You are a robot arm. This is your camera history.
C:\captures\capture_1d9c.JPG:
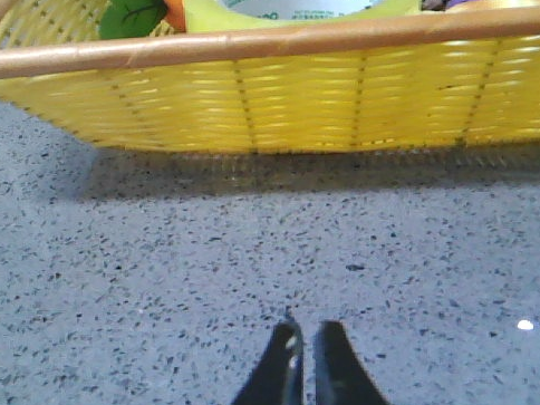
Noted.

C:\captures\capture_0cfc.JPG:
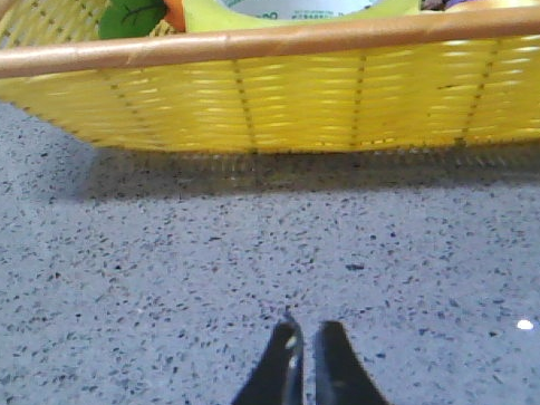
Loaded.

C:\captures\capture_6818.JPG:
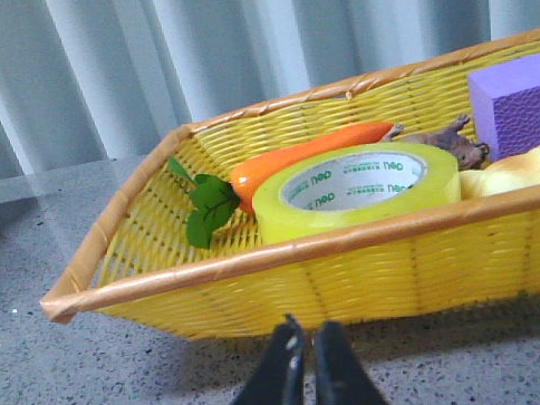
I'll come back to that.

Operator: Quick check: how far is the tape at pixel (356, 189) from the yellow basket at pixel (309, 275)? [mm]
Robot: I'd say 124 millimetres.
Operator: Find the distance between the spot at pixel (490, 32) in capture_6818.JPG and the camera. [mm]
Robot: It's roughly 580 millimetres from the lens.
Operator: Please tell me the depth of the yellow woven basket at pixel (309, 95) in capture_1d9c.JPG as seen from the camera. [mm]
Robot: It's 208 millimetres away.
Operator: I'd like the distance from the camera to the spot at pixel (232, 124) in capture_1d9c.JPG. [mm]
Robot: Approximately 227 millimetres.
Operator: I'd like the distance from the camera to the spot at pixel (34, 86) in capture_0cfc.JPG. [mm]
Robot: The camera is 209 millimetres from the spot at pixel (34, 86) in capture_0cfc.JPG.
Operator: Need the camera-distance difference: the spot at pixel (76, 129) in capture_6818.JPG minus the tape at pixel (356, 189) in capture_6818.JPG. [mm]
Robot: 429 millimetres, approximately.
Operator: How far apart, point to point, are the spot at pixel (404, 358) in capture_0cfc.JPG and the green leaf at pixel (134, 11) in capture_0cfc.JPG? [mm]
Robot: Best guess: 268 millimetres.
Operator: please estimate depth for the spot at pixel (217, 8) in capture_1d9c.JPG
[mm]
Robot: Maybe 252 millimetres.
